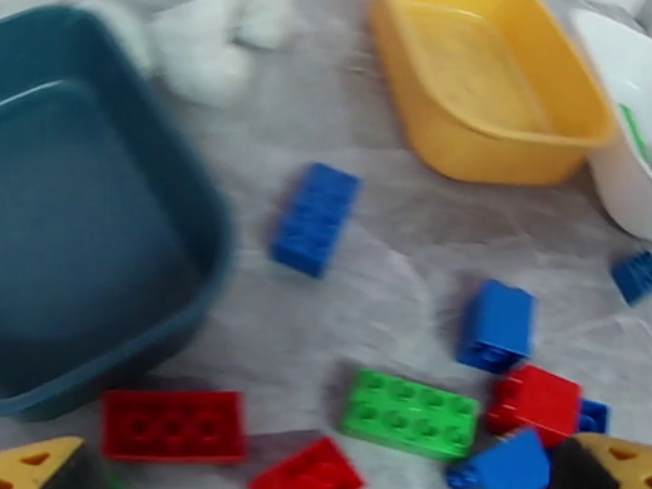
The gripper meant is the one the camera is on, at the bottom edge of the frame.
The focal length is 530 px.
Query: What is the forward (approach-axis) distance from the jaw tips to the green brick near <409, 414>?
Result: Something like 11.0 cm.
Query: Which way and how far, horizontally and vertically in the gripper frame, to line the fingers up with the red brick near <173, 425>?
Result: The alignment correction needed for the red brick near <173, 425> in gripper coordinates is 7.3 cm left and 9.9 cm down.
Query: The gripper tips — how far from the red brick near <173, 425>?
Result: The fingertips are 15.2 cm from the red brick near <173, 425>.
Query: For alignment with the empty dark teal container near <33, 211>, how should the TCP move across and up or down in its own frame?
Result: Aligning the claw with the empty dark teal container near <33, 211> in the end effector's frame takes 17.7 cm left and 4.0 cm down.
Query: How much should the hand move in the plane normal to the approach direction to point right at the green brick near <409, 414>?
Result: In the gripper's own frame, pointing the fingers straight at the green brick near <409, 414> calls for a shift of 3.6 cm right and 11.1 cm down.
